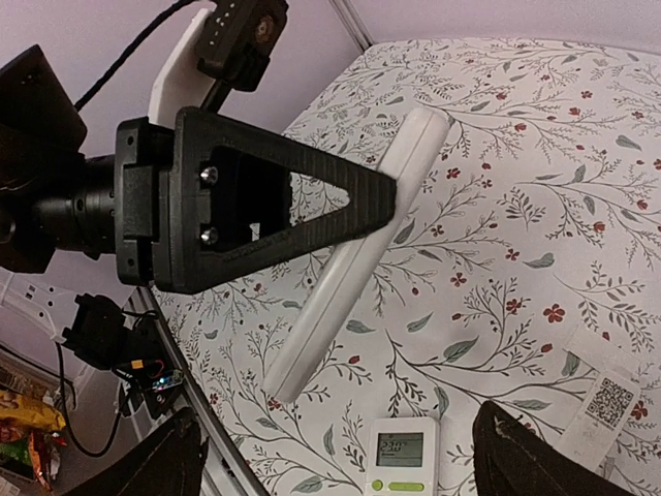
<question>On the wrist camera, does the arm need to shift up or down to be pointed dead at the long white plastic remote control located at (407, 162)? Tell me briefly.</question>
<answer>The answer is up.</answer>
<question>The long white plastic remote control located at (407, 162) is on the left or the right of the end effector? Tell me briefly.</question>
<answer>Going by the photo, right.</answer>
<question>After going 8.8 cm forward, am I still short of the long white plastic remote control located at (407, 162)?</question>
<answer>no</answer>
